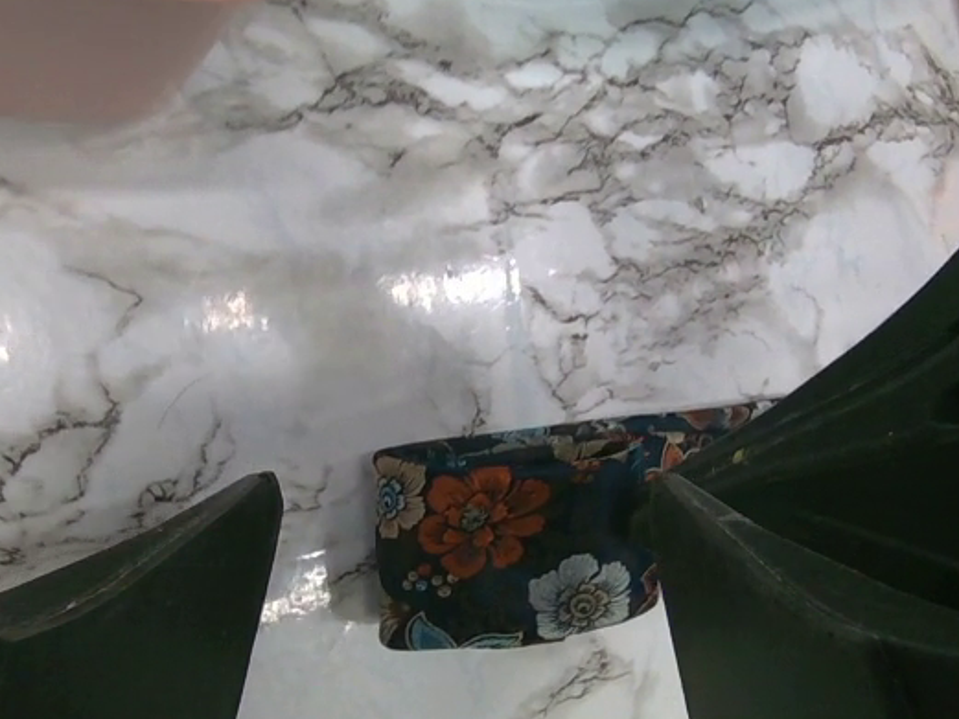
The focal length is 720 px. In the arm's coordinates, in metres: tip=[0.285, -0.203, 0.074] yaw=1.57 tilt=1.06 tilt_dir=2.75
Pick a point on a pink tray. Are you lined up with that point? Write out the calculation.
Pink tray: at (30, 34)
Going straight down, the gripper lands at: (376, 482)
Gap right in the picture ~ -0.078 m
Gap up in the picture ~ 0.076 m
Picture right, in the arm's axes = (cos(yaw), sin(yaw)) = (cos(1.57), sin(1.57)) = (0.001, 1.000)
Picture up, in the arm's axes = (-sin(yaw), cos(yaw)) = (-1.000, 0.001)
Move = gap right * picture right + gap up * picture up = -0.078 * (0.001, 1.000) + 0.076 * (-1.000, 0.001) = (-0.076, -0.078) m
New position = tip + move = (0.285, -0.203) + (-0.076, -0.078) = (0.209, -0.281) m
Length of the move = sqrt((-0.076)**2 + (-0.078)**2) = 0.109 m
Lined up (within 0.02 m)? 0.109 >= 0.02, so no
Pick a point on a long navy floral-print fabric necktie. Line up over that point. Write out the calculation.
Long navy floral-print fabric necktie: at (505, 548)
Going straight down, the gripper lands at: (376, 482)
Gap right in the picture ~ 0.024 m
Gap up in the picture ~ -0.016 m
Picture right, in the arm's axes = (cos(yaw), sin(yaw)) = (cos(1.57), sin(1.57)) = (0.001, 1.000)
Picture up, in the arm's axes = (-sin(yaw), cos(yaw)) = (-1.000, 0.001)
Move = gap right * picture right + gap up * picture up = 0.024 * (0.001, 1.000) + (-0.016) * (-1.000, 0.001) = (0.016, 0.024) m
New position = tip + move = (0.285, -0.203) + (0.016, 0.024) = (0.301, -0.179) m
Length of the move = sqrt(0.016**2 + 0.024**2) = 0.029 m
Already lined up (within 0.02 m)? 0.029 >= 0.02, so no
